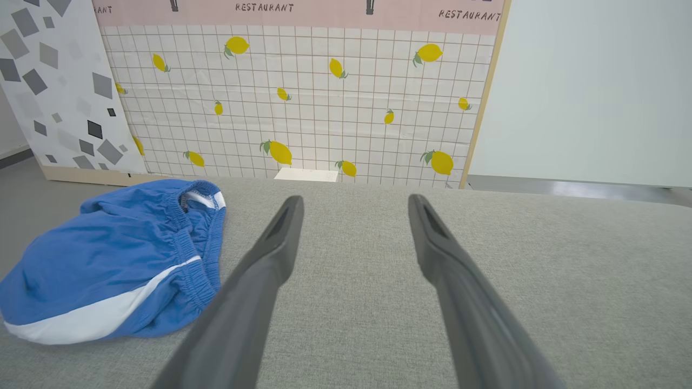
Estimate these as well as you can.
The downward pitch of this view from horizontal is 31 deg.
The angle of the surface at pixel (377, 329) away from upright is 90 deg.
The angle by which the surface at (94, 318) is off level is 31 deg.
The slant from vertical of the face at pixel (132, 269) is 60 deg.
